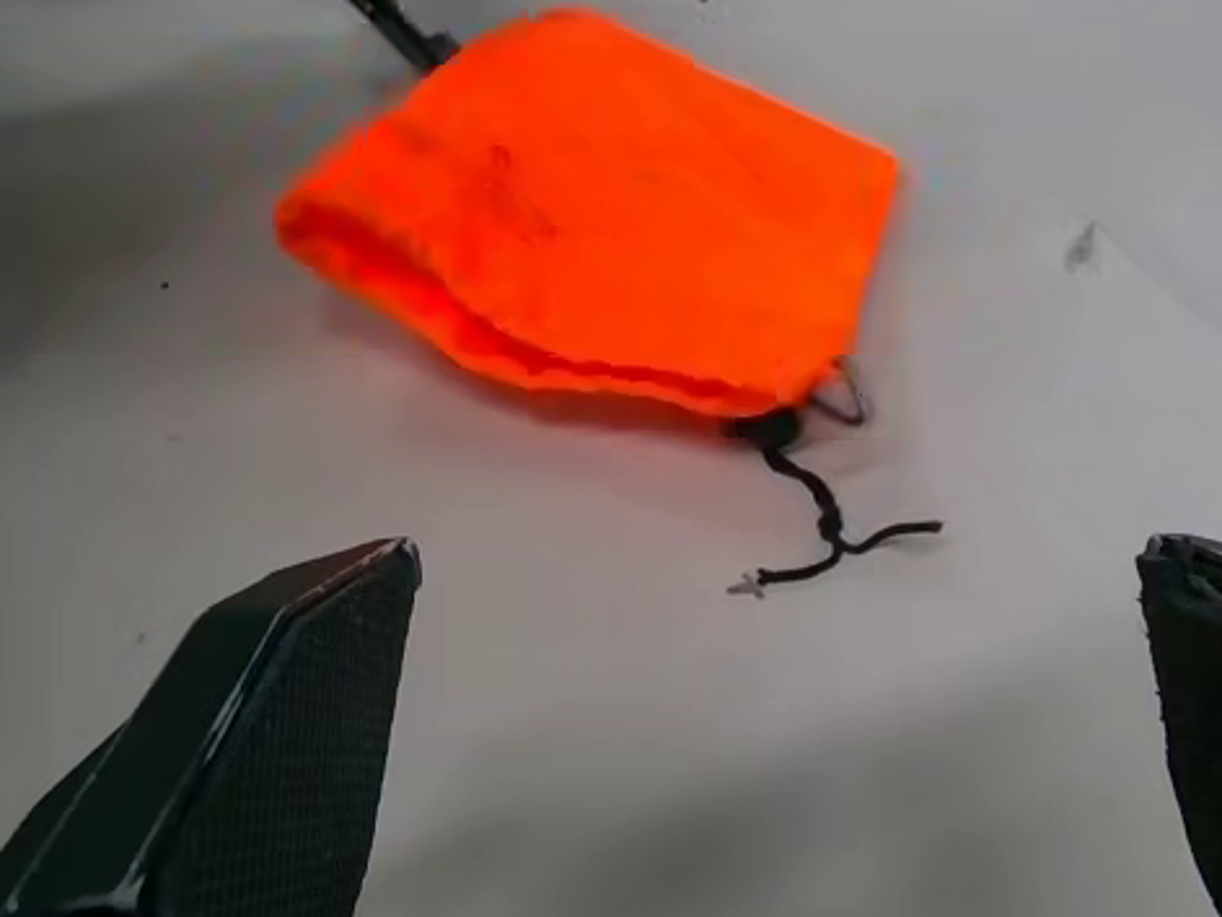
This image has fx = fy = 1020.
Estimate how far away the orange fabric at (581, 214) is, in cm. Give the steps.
True size ≈ 14.8 cm
Edges: (381, 119), (854, 344)
Apparent size = √((854 − 381)² + (344 − 119)²) = 524 px
Distance from the camera = focal length × true size ÷ apparent size = 1020 × 14.8 ÷ 524 = 28.8 cm
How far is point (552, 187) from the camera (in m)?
0.292
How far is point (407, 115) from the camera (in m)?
0.293
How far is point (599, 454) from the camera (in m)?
0.255
